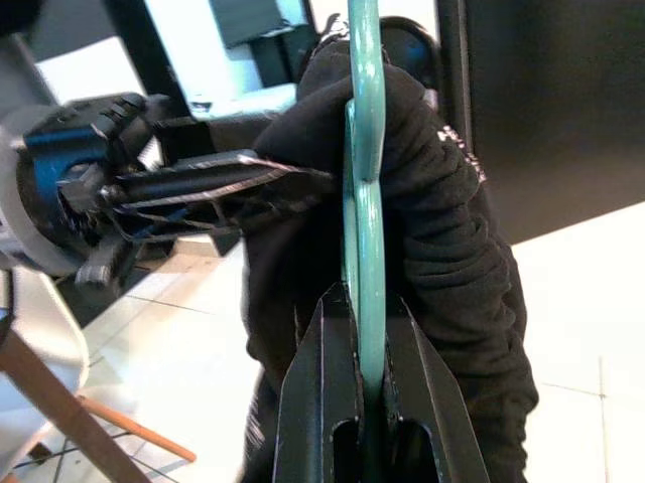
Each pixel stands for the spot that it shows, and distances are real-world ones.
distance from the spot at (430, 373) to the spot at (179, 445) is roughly 116.2 cm
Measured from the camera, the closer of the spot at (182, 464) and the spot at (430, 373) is the spot at (430, 373).
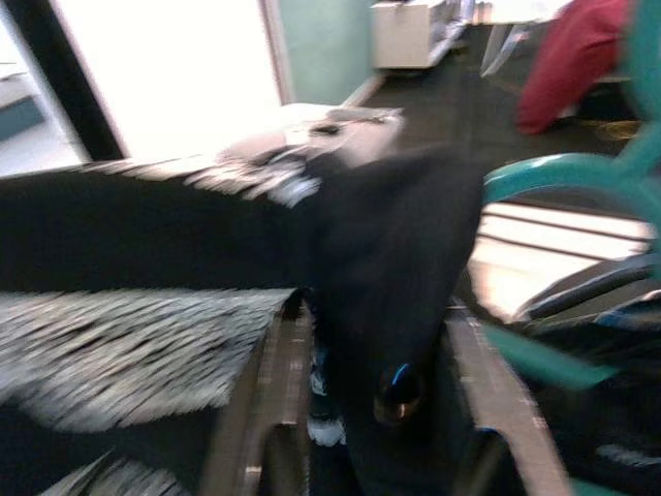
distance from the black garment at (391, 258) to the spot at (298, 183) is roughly 3.2 cm
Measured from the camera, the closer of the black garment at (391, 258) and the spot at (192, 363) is the black garment at (391, 258).
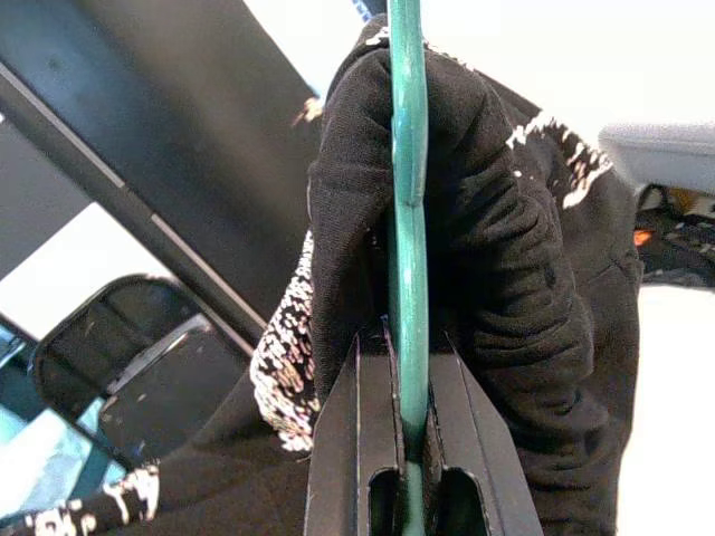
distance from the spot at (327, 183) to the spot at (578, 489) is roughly 9.8 cm
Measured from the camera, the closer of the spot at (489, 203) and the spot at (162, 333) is the spot at (489, 203).
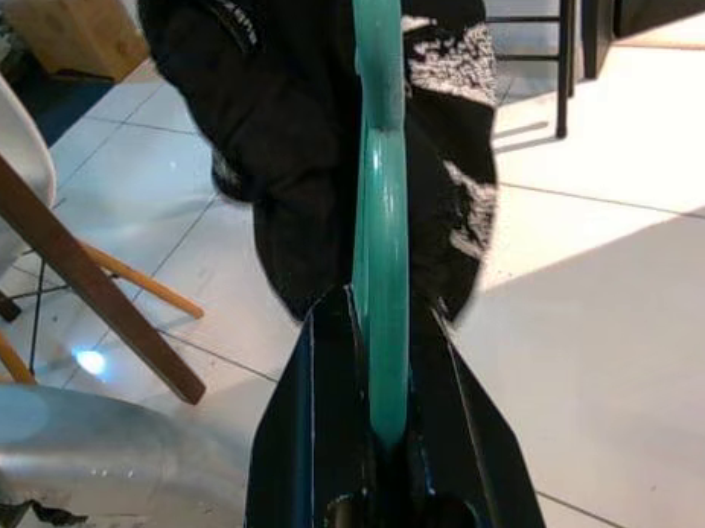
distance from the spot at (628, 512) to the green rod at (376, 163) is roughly 85.3 cm
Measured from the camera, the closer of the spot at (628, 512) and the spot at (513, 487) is the spot at (513, 487).
